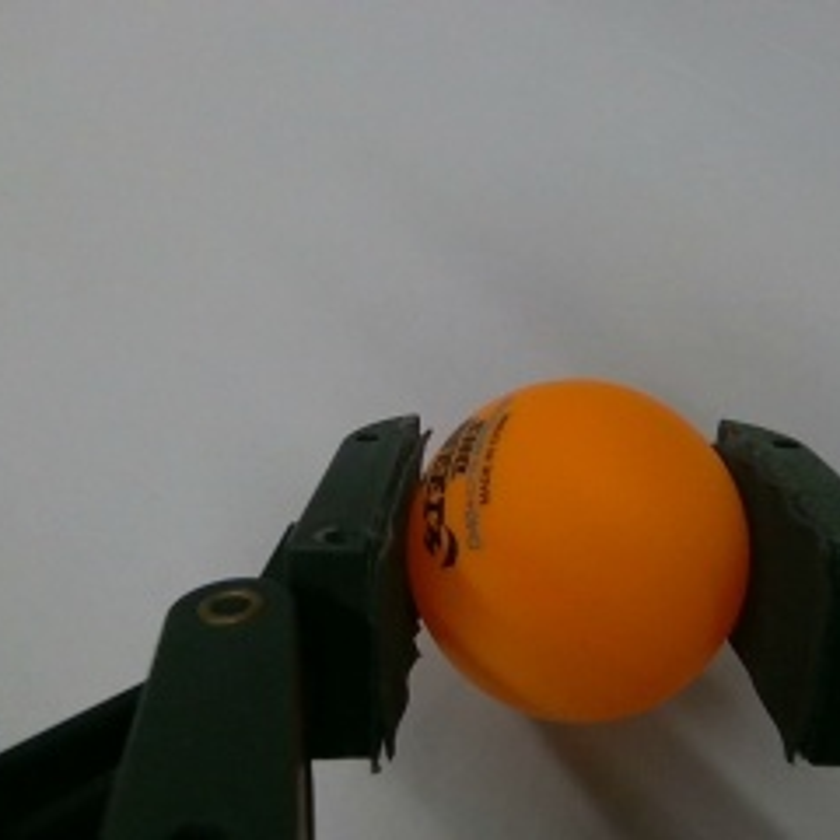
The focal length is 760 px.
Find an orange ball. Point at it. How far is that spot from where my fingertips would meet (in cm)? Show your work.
Where the fingertips would meet: pixel (552, 464), depth: about 11.2 cm
Orange ball: pixel (579, 547), depth: about 6.1 cm
Forward = object depth - fingertip depth = 6.1 - 11.2 = -5.1 cm
Right of the fingertips: about -0.2 cm
Down from the fingertips: about 0.4 cm
Straight-line distance = sqrt(forward^2 + right^2 + down^2) = sqrt((-5.1)^2 + (-0.2)^2 + 0.4^2) = 5.1 cm
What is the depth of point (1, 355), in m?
0.15
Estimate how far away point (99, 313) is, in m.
0.15
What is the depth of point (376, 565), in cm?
6.9
